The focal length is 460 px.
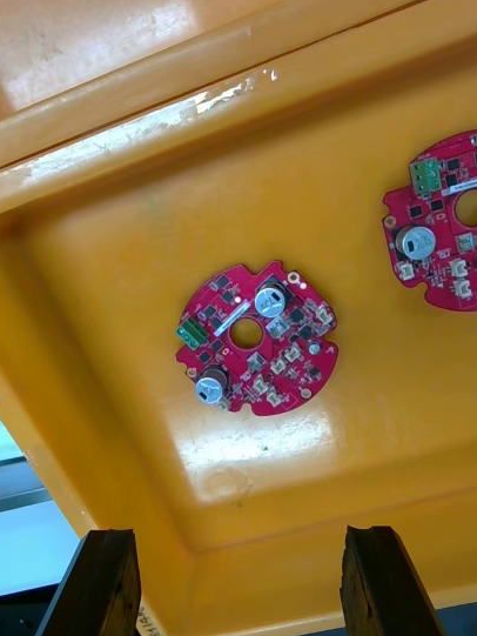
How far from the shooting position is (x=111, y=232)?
10.06 inches

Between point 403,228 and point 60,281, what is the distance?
0.630ft

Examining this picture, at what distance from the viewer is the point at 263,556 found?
1.079 ft

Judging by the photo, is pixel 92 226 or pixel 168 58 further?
pixel 92 226

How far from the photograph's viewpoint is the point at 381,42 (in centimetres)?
15.9

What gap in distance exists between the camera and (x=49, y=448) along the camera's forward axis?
9.69 inches

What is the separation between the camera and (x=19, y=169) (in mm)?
182

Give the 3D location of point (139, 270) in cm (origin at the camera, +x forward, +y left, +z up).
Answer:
(26.4, 5.6, 2.7)

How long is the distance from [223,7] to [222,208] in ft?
0.300

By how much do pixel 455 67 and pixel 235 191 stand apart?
4.67 inches

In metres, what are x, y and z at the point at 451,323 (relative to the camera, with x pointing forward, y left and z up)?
(0.266, -0.124, -0.003)

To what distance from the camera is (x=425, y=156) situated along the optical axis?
9.01 inches

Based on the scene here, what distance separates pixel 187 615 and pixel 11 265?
10.11 inches

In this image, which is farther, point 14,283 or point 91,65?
point 14,283

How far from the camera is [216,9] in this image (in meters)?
0.213

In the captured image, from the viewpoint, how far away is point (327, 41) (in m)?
0.160

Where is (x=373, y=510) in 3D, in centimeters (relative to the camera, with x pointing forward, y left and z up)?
(32.5, -9.6, -13.8)

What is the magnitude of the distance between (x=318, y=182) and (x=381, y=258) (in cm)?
5.4

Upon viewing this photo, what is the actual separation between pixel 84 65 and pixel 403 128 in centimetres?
15.9

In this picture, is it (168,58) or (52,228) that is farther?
(52,228)

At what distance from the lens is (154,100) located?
170 millimetres

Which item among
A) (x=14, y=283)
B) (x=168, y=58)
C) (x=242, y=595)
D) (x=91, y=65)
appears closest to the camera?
(x=168, y=58)

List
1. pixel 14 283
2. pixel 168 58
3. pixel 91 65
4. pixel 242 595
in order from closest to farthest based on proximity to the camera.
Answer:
pixel 168 58, pixel 91 65, pixel 14 283, pixel 242 595
